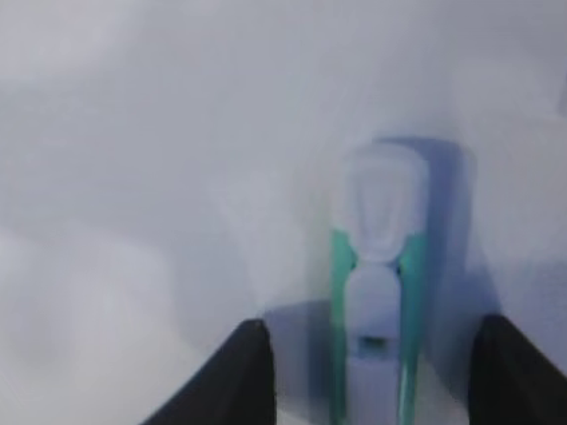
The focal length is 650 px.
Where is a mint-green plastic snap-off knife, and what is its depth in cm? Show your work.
Location: (381, 197)
Edge pixels: (331, 343), (418, 347)
Size in the image = √((418 - 331)² + (347 - 343)²) = 87 px
True size ≈ 1.5 cm
Distance from the camera = focal length × true size / size in the image = 650 × 1.5 / 87 = 11.2 cm
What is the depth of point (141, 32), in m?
0.107
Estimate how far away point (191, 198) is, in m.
0.115
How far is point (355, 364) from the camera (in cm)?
10.9
